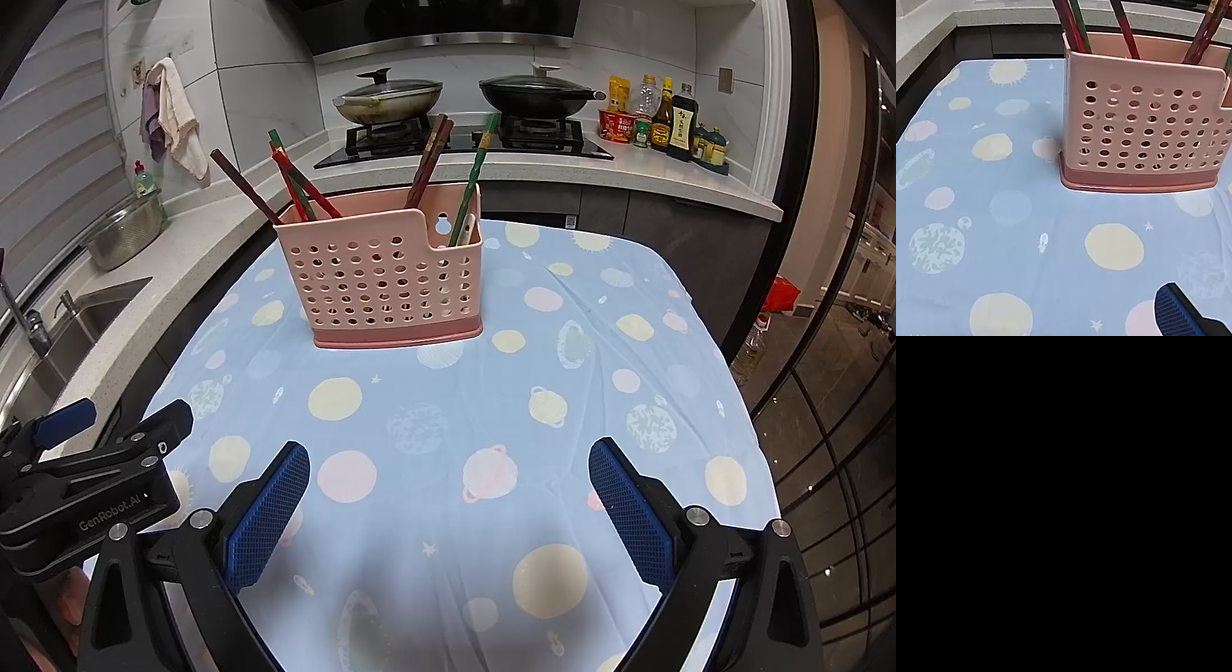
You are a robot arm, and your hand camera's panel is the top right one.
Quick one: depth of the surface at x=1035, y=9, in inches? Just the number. 26.2
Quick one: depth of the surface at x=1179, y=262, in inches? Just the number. 10.9
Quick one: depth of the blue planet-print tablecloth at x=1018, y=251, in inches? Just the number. 10.9
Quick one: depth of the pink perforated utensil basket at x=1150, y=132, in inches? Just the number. 11.6
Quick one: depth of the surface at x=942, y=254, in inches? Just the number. 10.4
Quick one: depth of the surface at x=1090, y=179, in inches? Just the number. 13.1
